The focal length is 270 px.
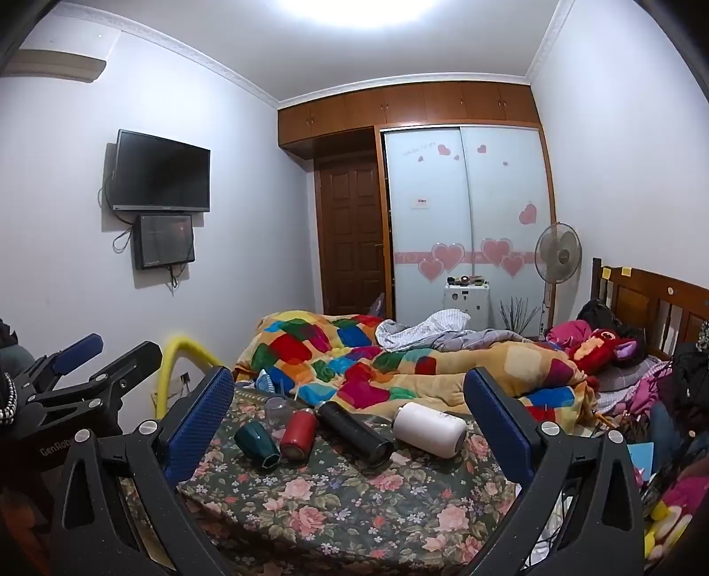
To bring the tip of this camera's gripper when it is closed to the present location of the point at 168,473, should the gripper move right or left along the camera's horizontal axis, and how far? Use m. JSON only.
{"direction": "left", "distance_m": 0.057}

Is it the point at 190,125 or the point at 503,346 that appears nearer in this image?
the point at 503,346

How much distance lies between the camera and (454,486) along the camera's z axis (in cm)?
36.7

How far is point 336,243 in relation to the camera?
319.9 cm

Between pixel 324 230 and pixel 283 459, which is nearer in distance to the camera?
pixel 283 459

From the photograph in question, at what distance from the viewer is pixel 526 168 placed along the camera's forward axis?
6.011 feet

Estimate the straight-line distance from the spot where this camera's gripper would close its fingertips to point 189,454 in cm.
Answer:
8.2

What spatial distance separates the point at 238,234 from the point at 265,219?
1.413ft

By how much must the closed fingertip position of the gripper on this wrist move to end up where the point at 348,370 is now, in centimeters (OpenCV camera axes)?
(0.8, 25.9, 88.7)

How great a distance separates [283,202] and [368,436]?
2.593m

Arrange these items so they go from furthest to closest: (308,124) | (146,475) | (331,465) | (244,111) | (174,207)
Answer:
(308,124) → (244,111) → (174,207) → (331,465) → (146,475)

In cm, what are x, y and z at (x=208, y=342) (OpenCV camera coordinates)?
(-94.1, 33.7, 168.8)

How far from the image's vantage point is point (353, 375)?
956 millimetres

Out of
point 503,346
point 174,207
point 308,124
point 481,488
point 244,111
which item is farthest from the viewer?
point 308,124

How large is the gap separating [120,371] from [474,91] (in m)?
2.855

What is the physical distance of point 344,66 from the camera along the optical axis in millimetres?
1762

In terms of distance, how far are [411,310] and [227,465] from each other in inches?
84.76

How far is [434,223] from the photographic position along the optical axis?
223.0 cm

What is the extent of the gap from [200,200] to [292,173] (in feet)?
5.050

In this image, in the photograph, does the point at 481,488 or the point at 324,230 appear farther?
the point at 324,230

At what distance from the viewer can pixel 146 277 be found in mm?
1220

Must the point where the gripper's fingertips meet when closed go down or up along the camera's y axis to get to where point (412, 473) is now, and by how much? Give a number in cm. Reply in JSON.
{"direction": "down", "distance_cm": 30.0}

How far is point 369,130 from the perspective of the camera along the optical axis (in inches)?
89.28

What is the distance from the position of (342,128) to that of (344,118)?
0.391 ft

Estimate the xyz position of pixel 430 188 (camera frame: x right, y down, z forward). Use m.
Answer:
(0.736, -0.907, 2.180)

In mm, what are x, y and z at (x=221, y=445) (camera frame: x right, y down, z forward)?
(-304, 374, 547)

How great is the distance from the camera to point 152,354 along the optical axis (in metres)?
0.132
